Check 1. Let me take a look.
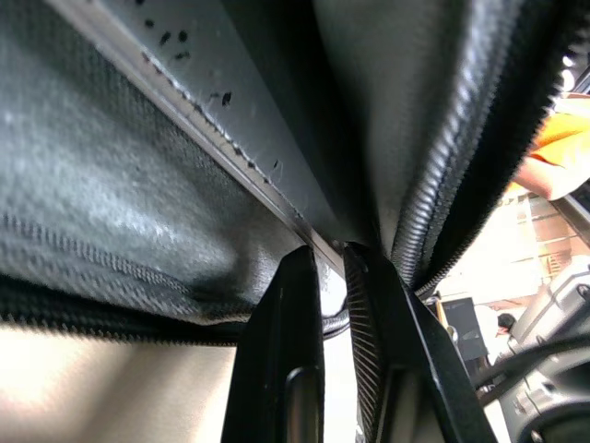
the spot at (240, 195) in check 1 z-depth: 8 cm.
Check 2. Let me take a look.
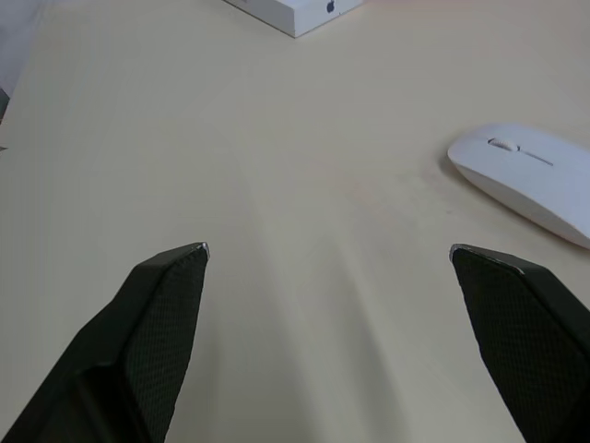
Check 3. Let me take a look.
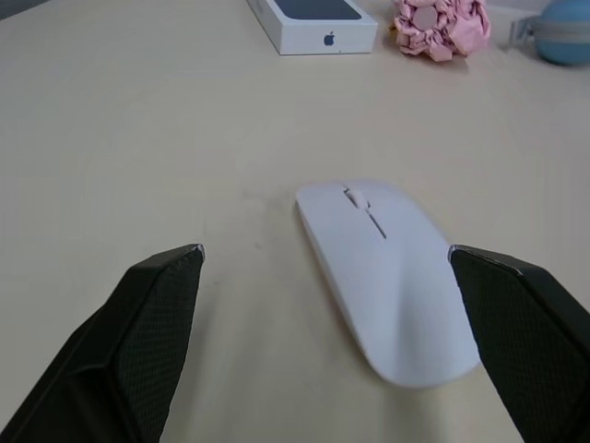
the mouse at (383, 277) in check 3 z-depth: 14 cm.
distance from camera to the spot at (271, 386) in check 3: 12 cm.
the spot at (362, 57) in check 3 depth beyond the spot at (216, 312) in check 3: 22 cm.
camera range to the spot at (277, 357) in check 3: 12 cm.
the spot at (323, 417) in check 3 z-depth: 11 cm.
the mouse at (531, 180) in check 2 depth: 20 cm.
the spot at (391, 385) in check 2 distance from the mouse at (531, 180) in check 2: 14 cm.
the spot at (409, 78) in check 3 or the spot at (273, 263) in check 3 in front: The spot at (273, 263) in check 3.
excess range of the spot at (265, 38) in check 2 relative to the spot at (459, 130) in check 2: 11 cm.
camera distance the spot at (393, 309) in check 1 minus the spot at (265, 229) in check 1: -2 cm.
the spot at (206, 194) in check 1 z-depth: 8 cm.
